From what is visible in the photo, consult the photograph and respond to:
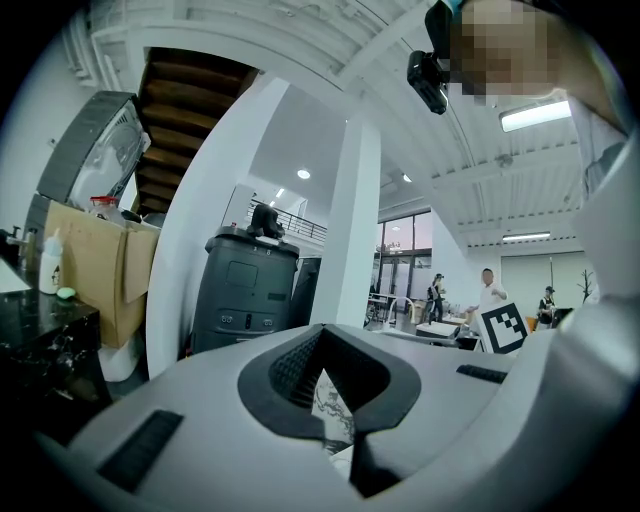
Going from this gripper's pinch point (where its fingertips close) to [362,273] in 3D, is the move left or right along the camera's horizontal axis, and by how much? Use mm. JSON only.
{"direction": "right", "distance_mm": 216}

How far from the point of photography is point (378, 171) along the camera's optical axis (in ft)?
3.175

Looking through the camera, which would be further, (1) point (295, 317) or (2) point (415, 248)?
(2) point (415, 248)

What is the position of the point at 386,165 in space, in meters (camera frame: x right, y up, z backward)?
(2.298, 3.137, -4.684)

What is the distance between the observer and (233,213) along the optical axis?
1853 millimetres

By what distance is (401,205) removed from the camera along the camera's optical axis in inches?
248.04

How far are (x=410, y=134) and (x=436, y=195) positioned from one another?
1.156 meters

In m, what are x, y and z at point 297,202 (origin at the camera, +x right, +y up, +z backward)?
(-1.181, 2.515, -7.137)

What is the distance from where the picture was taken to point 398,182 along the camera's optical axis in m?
5.380

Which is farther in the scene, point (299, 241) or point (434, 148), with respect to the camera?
point (299, 241)

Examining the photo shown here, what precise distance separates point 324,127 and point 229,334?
17.710ft

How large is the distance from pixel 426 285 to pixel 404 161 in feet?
16.854

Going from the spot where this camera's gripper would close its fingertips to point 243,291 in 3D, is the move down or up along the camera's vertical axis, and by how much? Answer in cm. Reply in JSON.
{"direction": "down", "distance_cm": 15.3}

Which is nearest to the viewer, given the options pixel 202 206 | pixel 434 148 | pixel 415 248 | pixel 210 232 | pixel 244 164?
pixel 202 206

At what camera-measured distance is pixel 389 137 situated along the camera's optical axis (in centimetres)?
133.1

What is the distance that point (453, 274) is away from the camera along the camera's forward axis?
4.070m

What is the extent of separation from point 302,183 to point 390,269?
554.9cm

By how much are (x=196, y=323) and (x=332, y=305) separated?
0.757m

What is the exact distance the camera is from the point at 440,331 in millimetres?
1406

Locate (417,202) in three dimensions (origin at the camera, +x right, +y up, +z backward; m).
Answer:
(4.144, 2.222, -5.728)

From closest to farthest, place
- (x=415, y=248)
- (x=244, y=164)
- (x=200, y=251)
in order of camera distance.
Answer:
(x=200, y=251), (x=244, y=164), (x=415, y=248)

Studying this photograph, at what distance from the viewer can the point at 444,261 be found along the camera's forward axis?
4.410 metres

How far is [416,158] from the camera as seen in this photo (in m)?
1.560

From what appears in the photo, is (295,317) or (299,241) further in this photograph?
(299,241)

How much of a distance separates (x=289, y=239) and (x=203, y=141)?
524.7 centimetres

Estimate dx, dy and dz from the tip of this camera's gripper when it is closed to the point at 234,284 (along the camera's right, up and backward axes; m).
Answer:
(-0.474, -0.112, -0.626)

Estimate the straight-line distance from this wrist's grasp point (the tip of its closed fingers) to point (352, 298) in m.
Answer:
0.691
